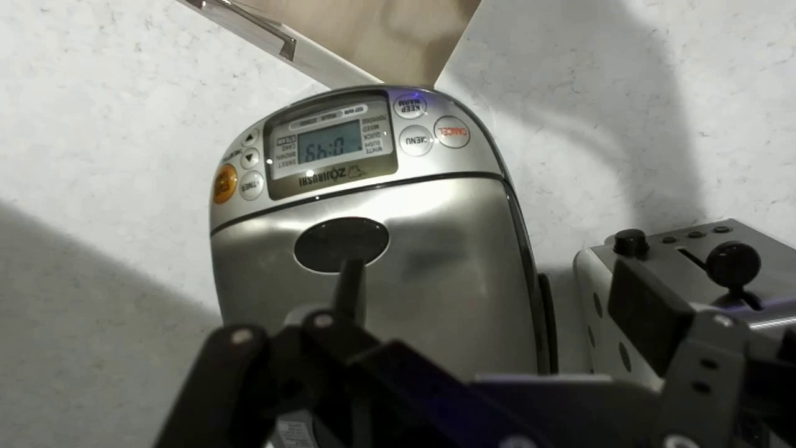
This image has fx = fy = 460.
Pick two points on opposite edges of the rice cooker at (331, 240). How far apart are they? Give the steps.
Physical size ≈ 20.5 cm
Edge pixels: (212, 251), (523, 223)
Size in pixels = √((523 - 212)² + (251 - 223)²) = 312 px
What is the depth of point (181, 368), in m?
0.557
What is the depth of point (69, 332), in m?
0.553
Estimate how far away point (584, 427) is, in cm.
8.3
